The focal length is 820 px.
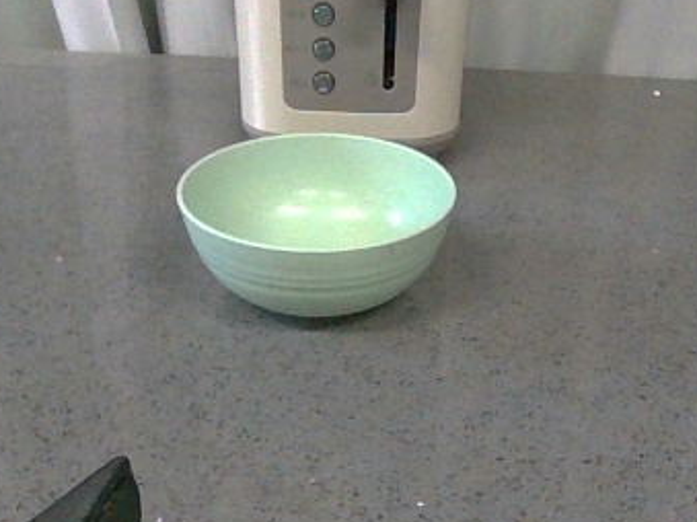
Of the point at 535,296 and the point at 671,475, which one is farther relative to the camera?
the point at 535,296

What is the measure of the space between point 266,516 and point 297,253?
116 mm

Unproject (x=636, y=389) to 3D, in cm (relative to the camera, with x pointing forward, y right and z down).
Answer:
(35.9, 12.9, 5.8)

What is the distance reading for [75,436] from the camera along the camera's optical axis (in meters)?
0.33

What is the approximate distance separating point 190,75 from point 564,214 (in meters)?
0.38

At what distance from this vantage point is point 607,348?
1.273ft

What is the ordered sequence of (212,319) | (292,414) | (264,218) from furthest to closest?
(264,218) > (212,319) > (292,414)

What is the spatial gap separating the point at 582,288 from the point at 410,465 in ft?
0.57

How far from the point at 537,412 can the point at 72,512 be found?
0.28 metres

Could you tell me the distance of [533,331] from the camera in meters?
0.40

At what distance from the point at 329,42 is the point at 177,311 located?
0.20 m

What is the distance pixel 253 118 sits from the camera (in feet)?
1.84

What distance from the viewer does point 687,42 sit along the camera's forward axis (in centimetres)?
77.0

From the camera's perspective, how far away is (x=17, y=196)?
0.53 meters

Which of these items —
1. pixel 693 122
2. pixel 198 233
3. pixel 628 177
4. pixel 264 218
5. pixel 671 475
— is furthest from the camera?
pixel 693 122

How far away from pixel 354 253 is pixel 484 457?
0.339ft

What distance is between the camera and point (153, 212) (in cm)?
51.2

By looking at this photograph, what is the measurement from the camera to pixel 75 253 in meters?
0.46

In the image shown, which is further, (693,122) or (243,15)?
(693,122)

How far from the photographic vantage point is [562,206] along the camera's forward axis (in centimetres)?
53.3

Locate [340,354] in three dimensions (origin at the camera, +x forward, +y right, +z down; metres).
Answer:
(0.380, -0.004, 0.044)

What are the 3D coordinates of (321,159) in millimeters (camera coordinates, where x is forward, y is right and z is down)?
(467, -14, -56)

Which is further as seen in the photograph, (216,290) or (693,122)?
(693,122)
